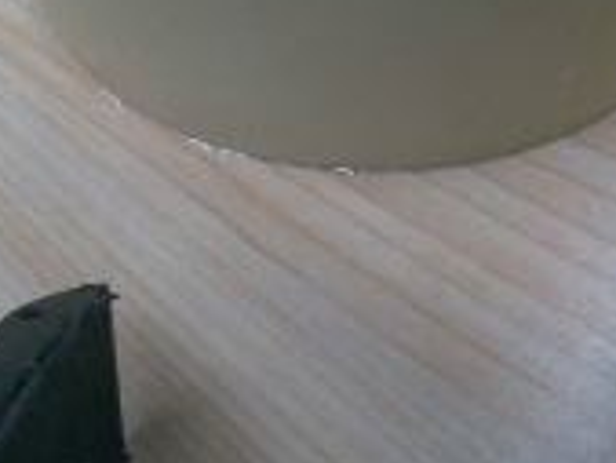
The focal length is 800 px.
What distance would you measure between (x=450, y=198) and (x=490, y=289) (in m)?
0.017

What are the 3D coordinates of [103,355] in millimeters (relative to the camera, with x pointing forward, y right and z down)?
(85, -22, 13)

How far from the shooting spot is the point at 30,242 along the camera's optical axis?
12.1 cm

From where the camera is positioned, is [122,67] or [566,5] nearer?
[566,5]

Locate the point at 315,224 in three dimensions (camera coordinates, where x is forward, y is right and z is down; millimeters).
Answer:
(121, 1, -1)

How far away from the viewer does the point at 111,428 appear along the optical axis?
9.3cm

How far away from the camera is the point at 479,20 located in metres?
0.098

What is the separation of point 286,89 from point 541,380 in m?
0.053

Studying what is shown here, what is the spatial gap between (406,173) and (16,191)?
61mm

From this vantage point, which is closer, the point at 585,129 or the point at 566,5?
the point at 566,5

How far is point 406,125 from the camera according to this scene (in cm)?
11.5

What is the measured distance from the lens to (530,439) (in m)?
0.102

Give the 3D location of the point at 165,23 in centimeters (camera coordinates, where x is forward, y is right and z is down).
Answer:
(10.8, -1.9, -2.8)

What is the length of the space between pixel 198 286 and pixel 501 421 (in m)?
0.047

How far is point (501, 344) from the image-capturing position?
0.109m

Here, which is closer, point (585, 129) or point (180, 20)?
point (180, 20)

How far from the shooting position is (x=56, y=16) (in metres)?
0.131

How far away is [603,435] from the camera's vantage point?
101mm

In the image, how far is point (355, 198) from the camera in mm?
123

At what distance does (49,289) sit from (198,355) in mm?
25

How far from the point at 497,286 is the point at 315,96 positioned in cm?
3.8
